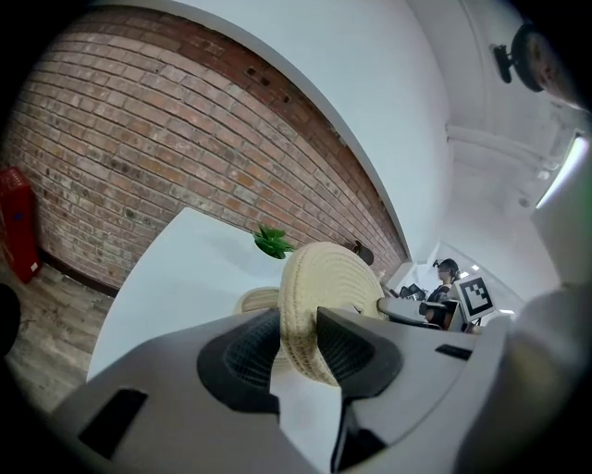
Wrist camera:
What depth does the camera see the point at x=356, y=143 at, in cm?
60.4

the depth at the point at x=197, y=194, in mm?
517

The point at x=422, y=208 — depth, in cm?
131.8

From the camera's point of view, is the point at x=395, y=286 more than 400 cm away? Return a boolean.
False

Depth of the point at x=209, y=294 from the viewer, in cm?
26.6

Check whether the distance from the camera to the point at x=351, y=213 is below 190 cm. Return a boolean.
True

